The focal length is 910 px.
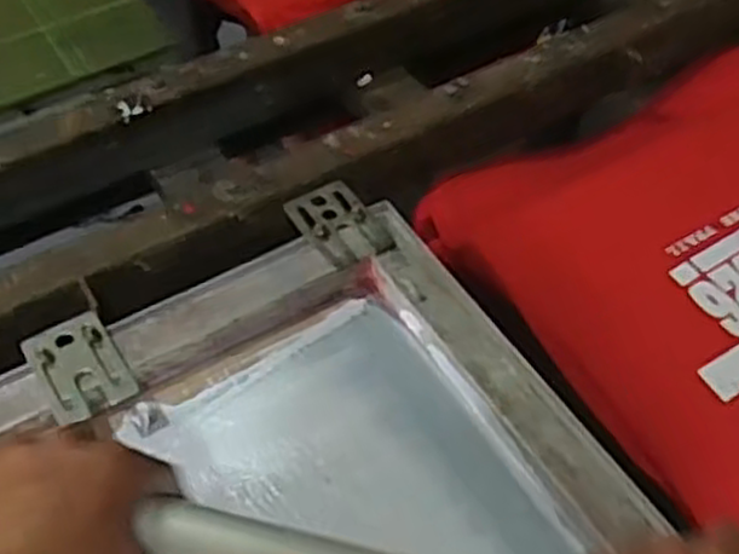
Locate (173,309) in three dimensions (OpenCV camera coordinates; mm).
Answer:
(-131, 22, 616)

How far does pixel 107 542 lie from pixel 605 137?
0.563 m

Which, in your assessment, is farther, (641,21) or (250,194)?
(641,21)

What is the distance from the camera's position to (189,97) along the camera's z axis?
2.491 feet

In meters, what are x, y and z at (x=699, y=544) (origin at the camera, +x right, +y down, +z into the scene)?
(0.137, 0.111, 0.369)

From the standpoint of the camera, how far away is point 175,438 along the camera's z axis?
580mm

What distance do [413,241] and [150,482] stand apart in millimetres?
282

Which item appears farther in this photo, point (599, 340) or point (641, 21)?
point (641, 21)

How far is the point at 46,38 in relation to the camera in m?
0.859

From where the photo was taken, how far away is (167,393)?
608 mm

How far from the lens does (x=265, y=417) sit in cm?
59.0

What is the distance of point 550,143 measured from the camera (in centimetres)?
79.2

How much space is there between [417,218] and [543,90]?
0.156 meters

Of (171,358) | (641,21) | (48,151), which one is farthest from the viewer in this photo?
(641,21)

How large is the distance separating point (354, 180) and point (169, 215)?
0.140 meters

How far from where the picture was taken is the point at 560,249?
0.689m

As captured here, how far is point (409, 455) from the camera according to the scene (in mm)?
573

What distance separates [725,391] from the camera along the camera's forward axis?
1.955ft

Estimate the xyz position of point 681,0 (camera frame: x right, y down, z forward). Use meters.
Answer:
(0.288, -0.255, 0.823)

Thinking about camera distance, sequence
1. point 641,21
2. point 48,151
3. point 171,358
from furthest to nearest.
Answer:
point 641,21, point 48,151, point 171,358

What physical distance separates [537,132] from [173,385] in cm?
38.3

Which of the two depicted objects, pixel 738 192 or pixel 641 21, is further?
pixel 641 21

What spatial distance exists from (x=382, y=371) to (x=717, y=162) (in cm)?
35.3
